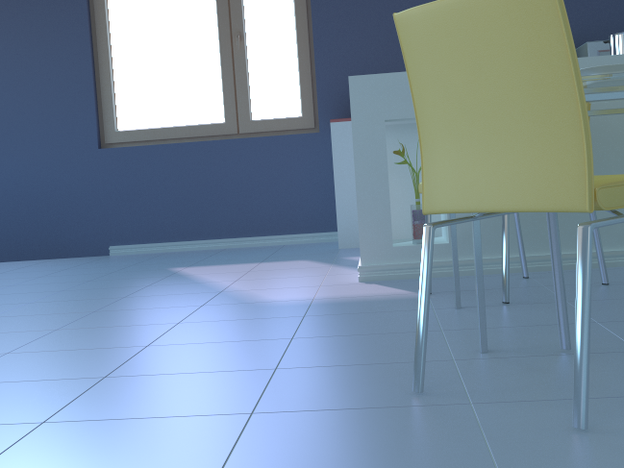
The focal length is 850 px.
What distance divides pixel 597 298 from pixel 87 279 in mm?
2547

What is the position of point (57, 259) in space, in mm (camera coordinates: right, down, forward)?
(-1683, 171, 5618)

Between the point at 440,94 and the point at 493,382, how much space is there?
22.1 inches

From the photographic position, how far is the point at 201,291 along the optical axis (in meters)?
3.37

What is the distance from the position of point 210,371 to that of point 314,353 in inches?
10.4

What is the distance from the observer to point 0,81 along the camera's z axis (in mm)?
5654

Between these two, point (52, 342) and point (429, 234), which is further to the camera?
point (52, 342)

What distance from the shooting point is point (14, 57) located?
564cm

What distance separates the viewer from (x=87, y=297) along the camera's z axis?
11.3 ft

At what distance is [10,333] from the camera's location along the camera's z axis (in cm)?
263

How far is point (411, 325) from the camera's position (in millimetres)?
2307

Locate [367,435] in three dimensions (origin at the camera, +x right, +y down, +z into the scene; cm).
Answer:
(9, 32, 136)

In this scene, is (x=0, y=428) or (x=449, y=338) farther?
(x=449, y=338)

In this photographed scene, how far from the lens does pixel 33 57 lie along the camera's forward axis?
5.62 m

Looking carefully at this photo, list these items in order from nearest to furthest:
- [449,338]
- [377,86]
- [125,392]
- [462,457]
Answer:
1. [462,457]
2. [125,392]
3. [449,338]
4. [377,86]

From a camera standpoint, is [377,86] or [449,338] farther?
[377,86]

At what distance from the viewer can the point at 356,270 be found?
12.3 feet

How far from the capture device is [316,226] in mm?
5551

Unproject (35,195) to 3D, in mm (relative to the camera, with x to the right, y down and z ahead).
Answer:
(-1854, -258, 5688)

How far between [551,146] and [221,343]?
116 centimetres

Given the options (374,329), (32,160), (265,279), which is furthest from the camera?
(32,160)

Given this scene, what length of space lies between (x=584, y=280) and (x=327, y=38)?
4.37 metres

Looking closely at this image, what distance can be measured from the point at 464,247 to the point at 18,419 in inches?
81.5
